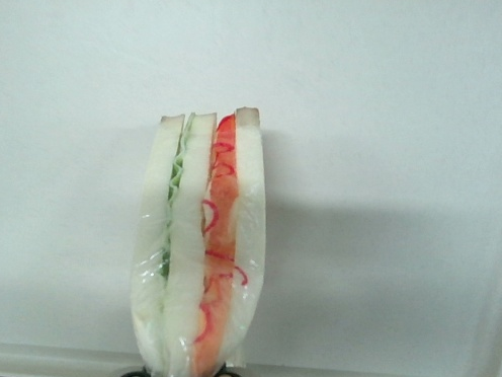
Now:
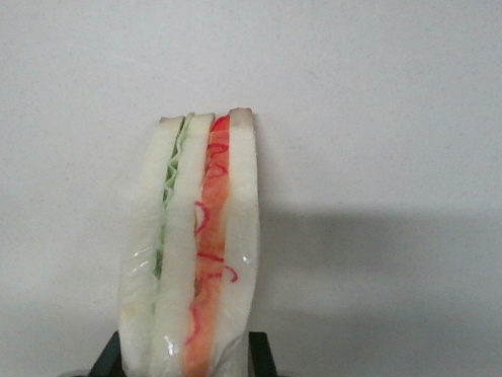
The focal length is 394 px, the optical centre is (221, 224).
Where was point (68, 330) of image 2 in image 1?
[73, 298]
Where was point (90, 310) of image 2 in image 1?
[94, 280]
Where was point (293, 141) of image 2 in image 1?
[278, 138]
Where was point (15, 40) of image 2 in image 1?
[35, 36]
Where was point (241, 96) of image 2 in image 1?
[235, 97]
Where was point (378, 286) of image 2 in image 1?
[344, 264]
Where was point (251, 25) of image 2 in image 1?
[247, 36]
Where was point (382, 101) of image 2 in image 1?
[354, 108]
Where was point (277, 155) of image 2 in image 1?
[264, 150]
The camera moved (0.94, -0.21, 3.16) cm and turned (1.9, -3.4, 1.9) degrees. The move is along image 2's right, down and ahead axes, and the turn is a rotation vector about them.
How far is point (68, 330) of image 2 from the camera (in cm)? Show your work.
In image 1: (73, 298)
Lens distortion: small
With the camera's turn undone = (73, 298) rotated by (-1.9, 3.4, -1.9) degrees = (101, 314)
Disparity in x = 101 - 68 = 33 px
Pixels from centre = 101 - 221 = -120 px
Depth = (focal length * move right - pixels from centre * move ahead) / disparity = (394 * 0.94 - (-120) * 3.16) / 33 = (370.36 - (-379.2)) / 33 = 749.56 / 33 = 22.7 cm
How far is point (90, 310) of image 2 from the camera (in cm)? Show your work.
In image 1: (94, 280)
Lens distortion: small
With the camera's turn undone = (94, 280) rotated by (-1.9, 3.4, -1.9) degrees = (121, 296)
Disparity in x = 121 - 90 = 31 px
Pixels from centre = 121 - 221 = -100 px
Depth = (focal length * move right - pixels from centre * move ahead) / disparity = (394 * 0.94 - (-100) * 3.16) / 31 = (370.36 - (-316)) / 31 = 686.36 / 31 = 22.1 cm
